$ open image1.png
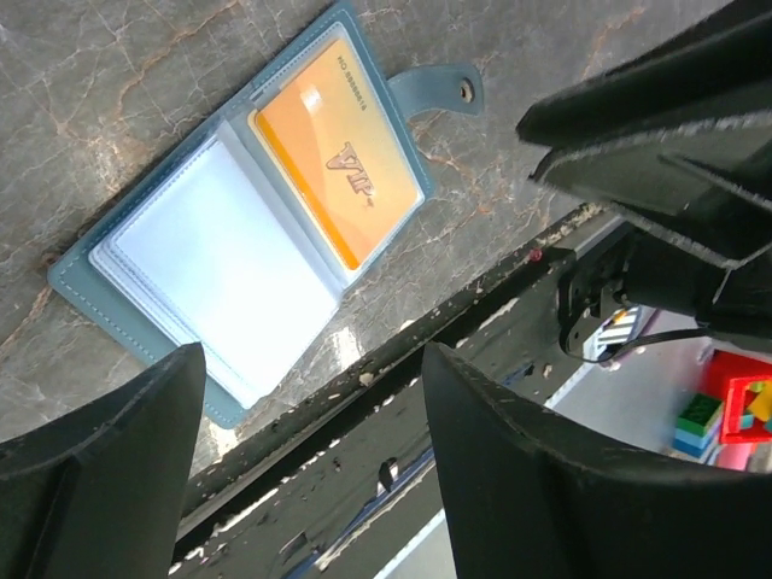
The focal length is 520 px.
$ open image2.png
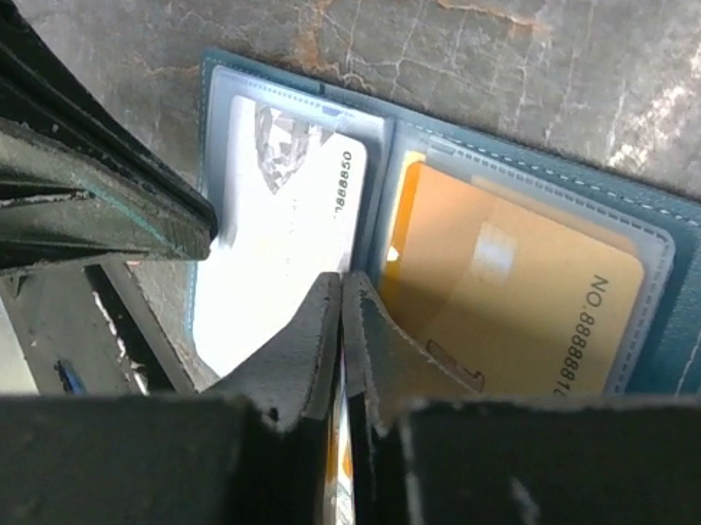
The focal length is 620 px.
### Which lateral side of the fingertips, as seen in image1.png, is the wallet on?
Left.

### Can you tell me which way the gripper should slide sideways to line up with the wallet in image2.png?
Right.

